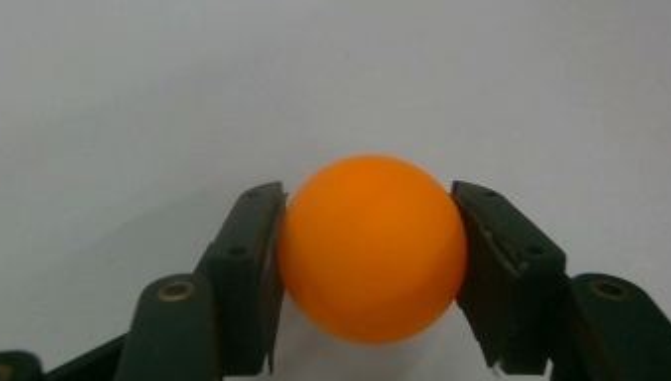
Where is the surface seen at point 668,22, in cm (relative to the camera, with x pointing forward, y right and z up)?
(24.9, 19.0, 9.6)

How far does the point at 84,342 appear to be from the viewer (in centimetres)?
11.1

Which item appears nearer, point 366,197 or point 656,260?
point 366,197

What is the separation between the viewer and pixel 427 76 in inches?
7.35

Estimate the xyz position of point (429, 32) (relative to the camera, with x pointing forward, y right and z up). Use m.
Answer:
(0.202, 0.044, 0.074)

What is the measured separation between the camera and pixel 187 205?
0.444ft

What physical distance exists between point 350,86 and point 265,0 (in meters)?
0.06

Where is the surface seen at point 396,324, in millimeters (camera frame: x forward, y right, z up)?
(73, 10, -23)

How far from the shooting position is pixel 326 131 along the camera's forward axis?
161mm

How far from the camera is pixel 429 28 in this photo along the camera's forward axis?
0.665 feet

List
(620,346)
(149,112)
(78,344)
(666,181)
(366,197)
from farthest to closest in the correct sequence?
(666,181) → (149,112) → (78,344) → (366,197) → (620,346)

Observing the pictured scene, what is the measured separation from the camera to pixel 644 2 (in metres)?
0.25

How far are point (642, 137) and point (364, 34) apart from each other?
13.3 centimetres

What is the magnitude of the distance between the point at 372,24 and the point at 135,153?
118 millimetres

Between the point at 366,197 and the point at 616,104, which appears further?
the point at 616,104

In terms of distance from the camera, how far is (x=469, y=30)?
20.8 cm

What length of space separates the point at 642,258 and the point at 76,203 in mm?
197

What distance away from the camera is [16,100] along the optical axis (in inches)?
5.55

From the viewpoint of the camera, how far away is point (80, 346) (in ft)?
0.36

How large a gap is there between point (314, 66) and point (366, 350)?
0.11m

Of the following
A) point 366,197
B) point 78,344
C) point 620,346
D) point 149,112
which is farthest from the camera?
point 149,112

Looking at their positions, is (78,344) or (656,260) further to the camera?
(656,260)

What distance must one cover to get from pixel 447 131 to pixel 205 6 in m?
0.11
